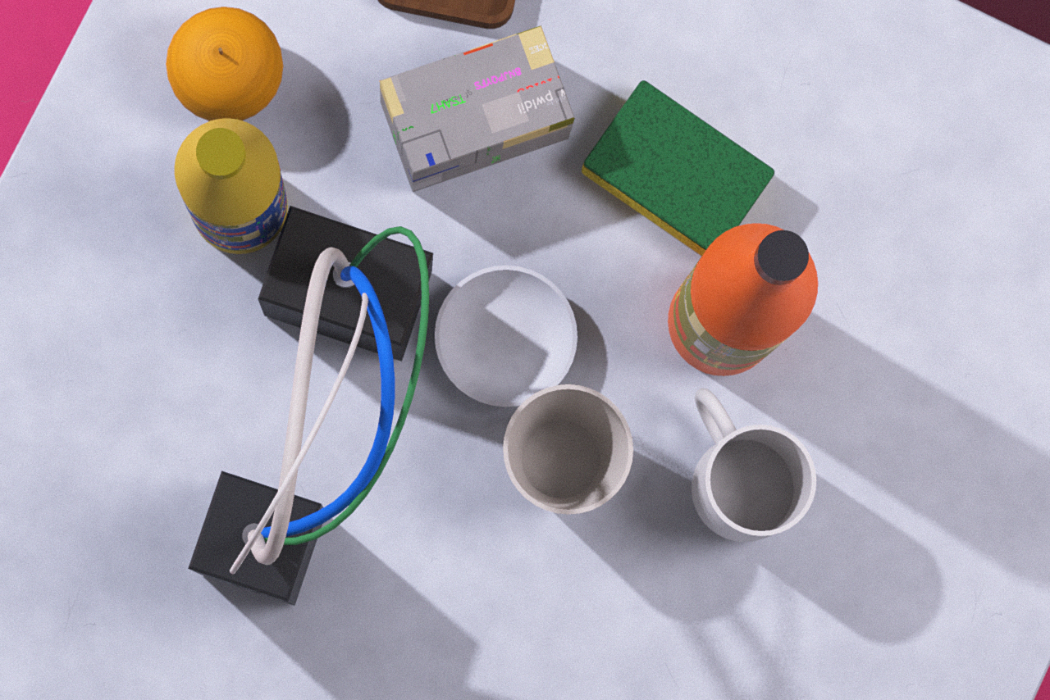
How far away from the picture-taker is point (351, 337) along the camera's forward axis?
1.817 m

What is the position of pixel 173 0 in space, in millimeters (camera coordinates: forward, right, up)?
(1886, -244, 243)

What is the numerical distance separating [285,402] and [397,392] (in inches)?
3.01

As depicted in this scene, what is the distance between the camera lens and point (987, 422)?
1.878m

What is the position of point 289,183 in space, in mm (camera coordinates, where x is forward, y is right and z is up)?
(1875, -162, 115)

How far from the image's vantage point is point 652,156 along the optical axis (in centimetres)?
185.6

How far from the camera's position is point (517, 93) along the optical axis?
71.45 inches

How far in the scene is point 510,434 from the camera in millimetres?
1777

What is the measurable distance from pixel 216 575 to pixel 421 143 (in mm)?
318

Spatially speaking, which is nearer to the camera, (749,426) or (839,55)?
(749,426)

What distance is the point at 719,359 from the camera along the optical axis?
70.44 inches

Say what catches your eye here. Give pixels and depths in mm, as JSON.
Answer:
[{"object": "cup", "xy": [568, 449], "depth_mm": 1858}, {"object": "bottle", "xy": [231, 185], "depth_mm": 1701}]

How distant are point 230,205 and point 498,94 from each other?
210 millimetres

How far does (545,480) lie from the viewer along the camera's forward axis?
1.855 metres

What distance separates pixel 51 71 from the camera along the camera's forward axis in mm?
2659

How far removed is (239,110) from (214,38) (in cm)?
5.1
